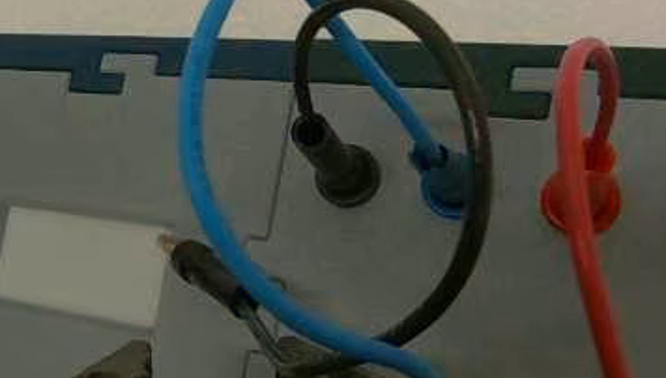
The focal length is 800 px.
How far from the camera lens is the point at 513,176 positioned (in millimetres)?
172

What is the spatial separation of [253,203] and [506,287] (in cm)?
5.7

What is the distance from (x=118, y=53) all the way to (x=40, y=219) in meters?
0.048

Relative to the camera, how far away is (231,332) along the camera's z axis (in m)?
0.178

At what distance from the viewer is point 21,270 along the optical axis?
0.196m

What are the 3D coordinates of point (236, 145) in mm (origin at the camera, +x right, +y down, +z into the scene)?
(-23, -10, 188)

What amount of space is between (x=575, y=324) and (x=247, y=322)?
0.063 m

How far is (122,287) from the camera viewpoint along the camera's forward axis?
0.188 metres

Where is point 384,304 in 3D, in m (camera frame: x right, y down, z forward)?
(0.010, 0.024, 0.172)

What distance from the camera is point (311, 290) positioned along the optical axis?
0.577 ft

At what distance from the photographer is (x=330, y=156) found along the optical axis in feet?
0.514

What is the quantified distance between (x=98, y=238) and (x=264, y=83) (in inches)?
2.20

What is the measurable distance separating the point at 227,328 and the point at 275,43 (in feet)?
0.223

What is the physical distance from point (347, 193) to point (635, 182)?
55mm

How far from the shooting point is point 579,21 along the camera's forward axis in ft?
0.871

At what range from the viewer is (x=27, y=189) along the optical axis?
20.0 cm

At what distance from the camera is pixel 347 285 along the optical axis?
174 millimetres

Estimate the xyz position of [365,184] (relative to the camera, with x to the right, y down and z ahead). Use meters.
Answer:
(0.006, -0.001, 0.176)
